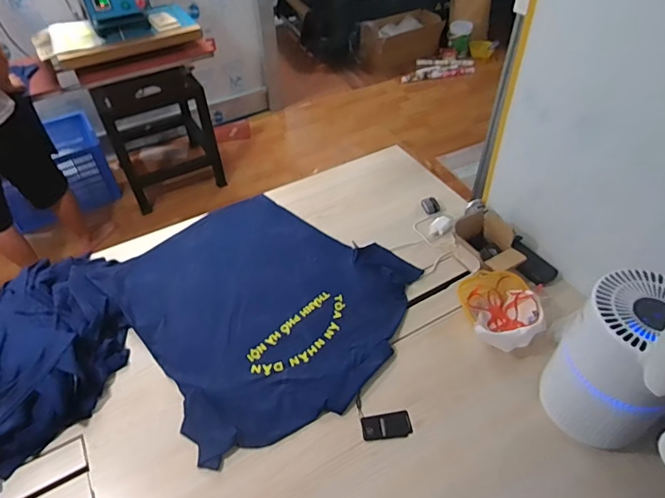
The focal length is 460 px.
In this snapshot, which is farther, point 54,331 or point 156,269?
point 156,269

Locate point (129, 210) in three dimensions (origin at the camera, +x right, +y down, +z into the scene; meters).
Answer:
(-1.115, -0.215, 2.518)

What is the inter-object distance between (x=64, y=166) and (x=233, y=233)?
144.8cm

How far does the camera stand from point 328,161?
2827 mm

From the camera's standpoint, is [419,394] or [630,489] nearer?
[630,489]

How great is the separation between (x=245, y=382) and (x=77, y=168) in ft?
6.143

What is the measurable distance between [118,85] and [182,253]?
1234 mm

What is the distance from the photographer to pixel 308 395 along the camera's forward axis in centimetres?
94.5

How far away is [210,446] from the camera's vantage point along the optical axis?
89.5cm

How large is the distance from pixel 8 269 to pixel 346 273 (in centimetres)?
185.2

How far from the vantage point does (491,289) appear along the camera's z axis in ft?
3.596

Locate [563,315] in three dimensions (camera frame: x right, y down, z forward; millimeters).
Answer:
(553, 160, 1096)

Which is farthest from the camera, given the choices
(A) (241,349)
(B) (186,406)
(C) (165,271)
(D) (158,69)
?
(D) (158,69)

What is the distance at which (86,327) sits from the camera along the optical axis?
1.018 metres

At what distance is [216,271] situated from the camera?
4.011 feet

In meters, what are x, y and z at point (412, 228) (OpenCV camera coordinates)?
(0.224, -0.057, 1.290)

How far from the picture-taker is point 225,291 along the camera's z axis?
1.169 meters

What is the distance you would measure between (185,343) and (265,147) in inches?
79.45

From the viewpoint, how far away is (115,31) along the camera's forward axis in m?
1.940

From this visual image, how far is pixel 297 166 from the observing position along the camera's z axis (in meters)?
2.773

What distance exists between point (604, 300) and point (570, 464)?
0.325 meters

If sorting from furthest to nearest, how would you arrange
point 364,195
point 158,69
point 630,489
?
1. point 158,69
2. point 364,195
3. point 630,489
